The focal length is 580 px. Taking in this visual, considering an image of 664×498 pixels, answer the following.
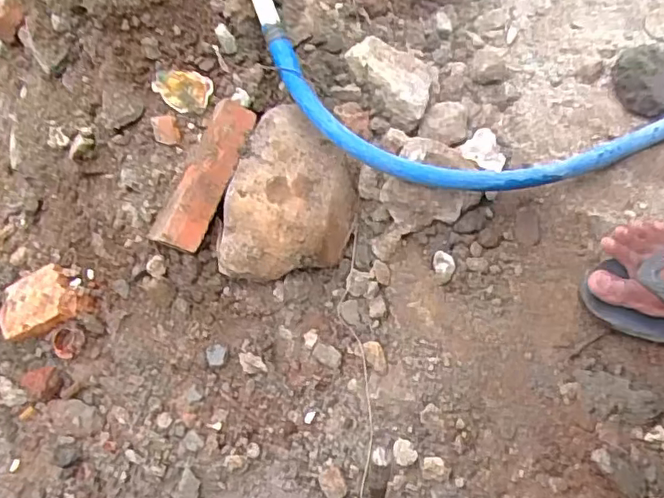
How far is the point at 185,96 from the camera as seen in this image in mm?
692

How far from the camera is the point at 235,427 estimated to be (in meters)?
0.679

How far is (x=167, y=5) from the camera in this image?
2.240ft

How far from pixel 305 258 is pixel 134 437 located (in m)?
0.298

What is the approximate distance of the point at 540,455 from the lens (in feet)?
1.906

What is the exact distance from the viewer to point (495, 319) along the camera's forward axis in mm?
653

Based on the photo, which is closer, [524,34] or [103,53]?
[103,53]

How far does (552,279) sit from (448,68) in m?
0.321

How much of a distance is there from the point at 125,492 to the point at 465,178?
542mm

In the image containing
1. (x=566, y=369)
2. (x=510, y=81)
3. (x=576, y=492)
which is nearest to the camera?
(x=576, y=492)

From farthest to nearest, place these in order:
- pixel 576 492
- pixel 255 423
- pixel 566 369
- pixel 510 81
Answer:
pixel 510 81 → pixel 255 423 → pixel 566 369 → pixel 576 492

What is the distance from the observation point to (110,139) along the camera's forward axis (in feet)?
2.330

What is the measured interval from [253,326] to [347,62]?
1.132 feet

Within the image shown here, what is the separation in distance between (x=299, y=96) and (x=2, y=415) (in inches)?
21.49

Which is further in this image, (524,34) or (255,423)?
(524,34)

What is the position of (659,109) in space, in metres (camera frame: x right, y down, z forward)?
(0.399, -0.170, 0.717)

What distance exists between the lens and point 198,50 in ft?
2.246

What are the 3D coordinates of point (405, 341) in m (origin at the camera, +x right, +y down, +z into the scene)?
(0.084, 0.107, 0.665)

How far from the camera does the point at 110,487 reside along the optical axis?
0.677m

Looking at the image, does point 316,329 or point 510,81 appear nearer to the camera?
point 316,329

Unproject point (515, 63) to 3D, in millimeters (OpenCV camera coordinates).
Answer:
(252, -255, 803)

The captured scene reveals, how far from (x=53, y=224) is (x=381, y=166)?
0.456 m

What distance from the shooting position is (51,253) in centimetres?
76.9
